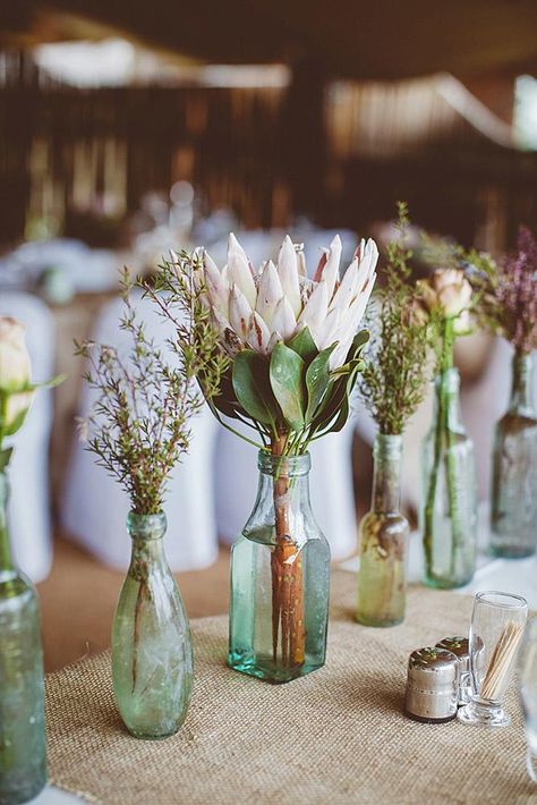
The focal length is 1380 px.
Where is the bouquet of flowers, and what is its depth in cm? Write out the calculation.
Location: (280, 367)
Edge pixels: (283, 242), (297, 663)
Apparent span = sqrt((297 - 283)**2 + (663 - 242)**2) = 421 px
Physical span ~ 34.8 cm
Distance = focal length * physical span / apparent span = 1380 * 34.8 / 421 = 114.1 cm
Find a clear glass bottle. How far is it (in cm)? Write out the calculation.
Location: (280, 578)
Edge pixels: (275, 680), (284, 458)
Apparent span = sqrt((284 - 275)**2 + (680 - 458)**2) = 222 px
Physical span ~ 19.2 cm
Distance = focal length * physical span / apparent span = 1380 * 19.2 / 222 = 119.4 cm
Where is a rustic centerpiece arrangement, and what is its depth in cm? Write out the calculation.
Location: (143, 468)
Edge pixels: (126, 278), (153, 737)
Apparent span = sqrt((153 - 126)**2 + (737 - 278)**2) = 460 px
Physical span ~ 35.9 cm
Distance = focal length * physical span / apparent span = 1380 * 35.9 / 460 = 107.7 cm
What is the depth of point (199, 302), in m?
1.134
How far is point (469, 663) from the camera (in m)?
1.172
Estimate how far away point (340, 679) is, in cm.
121.3
